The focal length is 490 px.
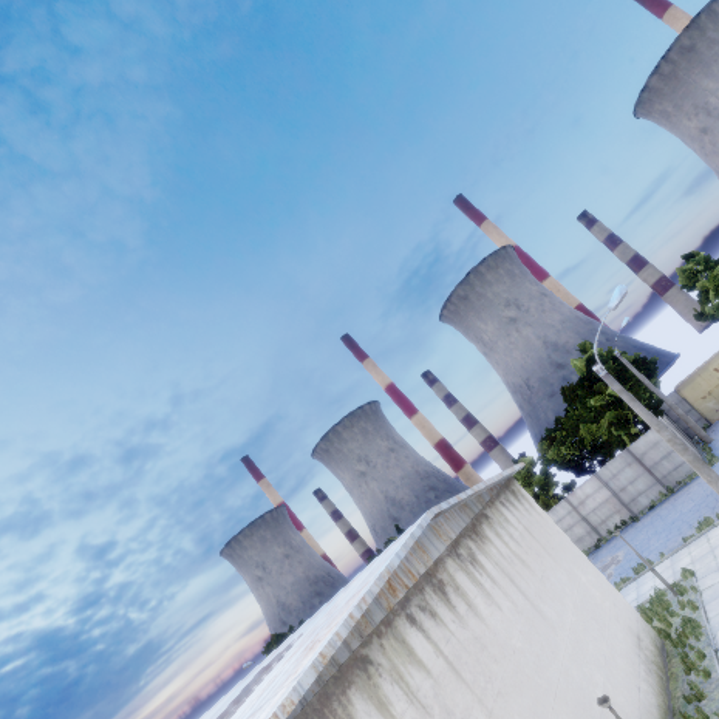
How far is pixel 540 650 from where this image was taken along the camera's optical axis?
11.6 m

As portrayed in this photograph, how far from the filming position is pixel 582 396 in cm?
3793

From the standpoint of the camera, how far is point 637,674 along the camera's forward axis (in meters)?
13.6

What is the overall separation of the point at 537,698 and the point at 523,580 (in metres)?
3.69

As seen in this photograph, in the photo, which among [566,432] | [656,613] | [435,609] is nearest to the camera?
[435,609]

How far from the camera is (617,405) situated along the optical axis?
3415 centimetres

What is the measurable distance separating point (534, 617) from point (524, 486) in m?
25.8

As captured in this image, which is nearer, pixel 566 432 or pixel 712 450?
pixel 712 450

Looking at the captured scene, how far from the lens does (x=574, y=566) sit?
54.2ft

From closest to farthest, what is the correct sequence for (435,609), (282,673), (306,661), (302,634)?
(306,661) < (282,673) < (435,609) < (302,634)

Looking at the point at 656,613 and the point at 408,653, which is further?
the point at 656,613

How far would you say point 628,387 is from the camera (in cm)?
3631

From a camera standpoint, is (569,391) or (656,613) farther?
(569,391)

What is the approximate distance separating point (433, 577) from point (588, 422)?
101 ft

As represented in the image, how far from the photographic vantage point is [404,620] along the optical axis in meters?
9.60

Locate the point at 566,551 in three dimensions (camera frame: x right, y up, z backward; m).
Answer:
(7.64, -7.08, -17.10)

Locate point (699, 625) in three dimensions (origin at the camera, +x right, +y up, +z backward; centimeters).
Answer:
(1179, -923, -1560)

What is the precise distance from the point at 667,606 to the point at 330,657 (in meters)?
17.0

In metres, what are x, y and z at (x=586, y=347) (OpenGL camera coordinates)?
(21.14, 0.97, -44.27)

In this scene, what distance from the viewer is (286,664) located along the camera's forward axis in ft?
30.6

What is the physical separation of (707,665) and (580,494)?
65.4ft

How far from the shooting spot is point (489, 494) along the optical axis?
54.5ft

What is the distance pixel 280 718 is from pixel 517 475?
33.4m
